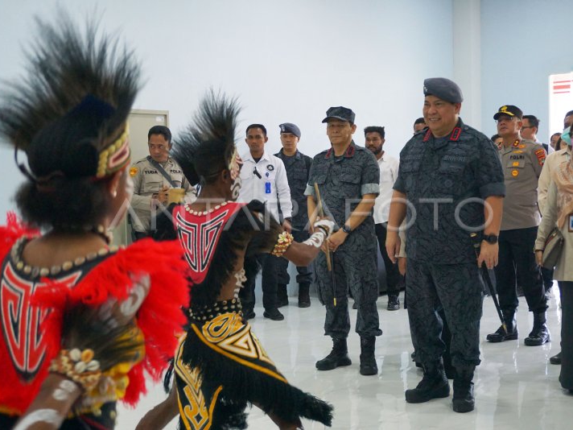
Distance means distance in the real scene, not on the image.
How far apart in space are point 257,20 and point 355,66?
70.5 inches

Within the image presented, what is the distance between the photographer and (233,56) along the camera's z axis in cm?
724

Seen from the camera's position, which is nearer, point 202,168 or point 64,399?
point 64,399

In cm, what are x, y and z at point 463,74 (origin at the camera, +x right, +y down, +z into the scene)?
(271, -215, 1075)

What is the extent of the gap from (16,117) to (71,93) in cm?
14

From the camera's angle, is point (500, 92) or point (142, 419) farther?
point (500, 92)

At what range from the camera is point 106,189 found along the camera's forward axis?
58.5 inches

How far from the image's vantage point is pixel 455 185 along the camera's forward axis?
3.53 meters

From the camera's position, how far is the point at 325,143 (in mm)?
8321

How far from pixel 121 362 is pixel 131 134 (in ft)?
16.8

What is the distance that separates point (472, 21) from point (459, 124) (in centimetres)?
769

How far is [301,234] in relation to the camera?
700cm

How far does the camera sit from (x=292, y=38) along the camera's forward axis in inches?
311

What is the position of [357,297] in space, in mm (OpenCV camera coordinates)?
(442, 512, 4363)

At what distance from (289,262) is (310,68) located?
233 centimetres

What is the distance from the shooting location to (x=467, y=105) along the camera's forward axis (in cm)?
1075

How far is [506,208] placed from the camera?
5161 millimetres

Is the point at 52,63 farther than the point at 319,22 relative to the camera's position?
No

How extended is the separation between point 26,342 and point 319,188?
327cm

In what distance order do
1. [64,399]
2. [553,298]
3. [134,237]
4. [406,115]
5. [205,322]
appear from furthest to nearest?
[406,115] > [553,298] > [134,237] > [205,322] > [64,399]

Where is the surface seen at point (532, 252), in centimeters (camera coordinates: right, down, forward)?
(177, 27, 503)

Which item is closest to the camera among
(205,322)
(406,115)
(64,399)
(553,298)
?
(64,399)

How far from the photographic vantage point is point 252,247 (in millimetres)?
2661
